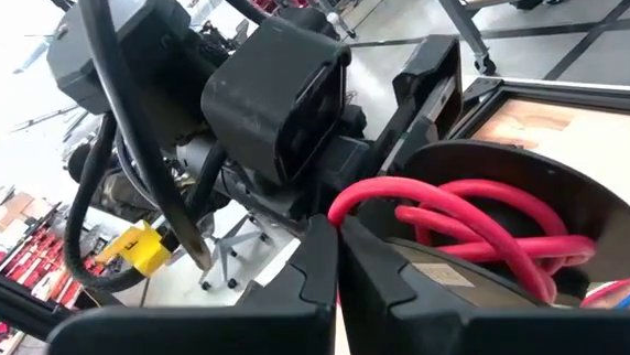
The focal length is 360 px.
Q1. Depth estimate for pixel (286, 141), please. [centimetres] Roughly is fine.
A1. 12

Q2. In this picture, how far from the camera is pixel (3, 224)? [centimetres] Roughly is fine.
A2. 384

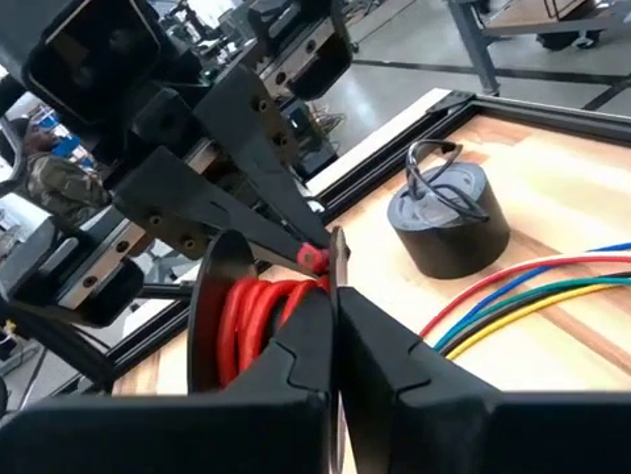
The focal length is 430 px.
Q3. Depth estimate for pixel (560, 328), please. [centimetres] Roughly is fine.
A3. 35

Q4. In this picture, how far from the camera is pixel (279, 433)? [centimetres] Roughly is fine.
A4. 3

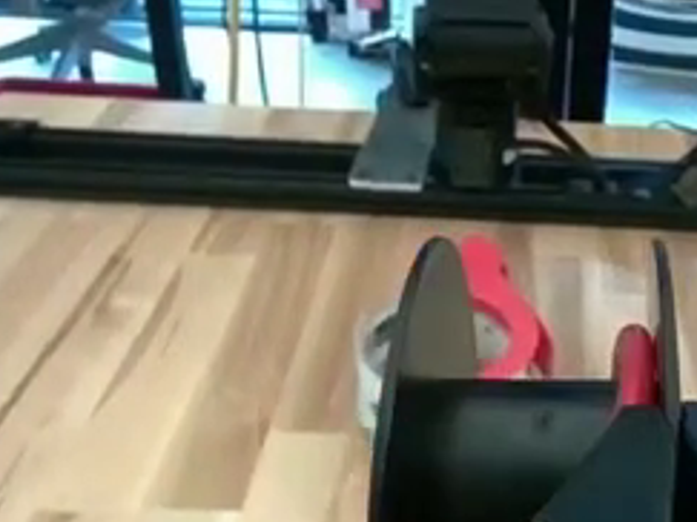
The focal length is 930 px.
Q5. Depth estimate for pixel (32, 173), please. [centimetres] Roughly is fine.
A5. 69

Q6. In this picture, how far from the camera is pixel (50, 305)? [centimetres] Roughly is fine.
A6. 58

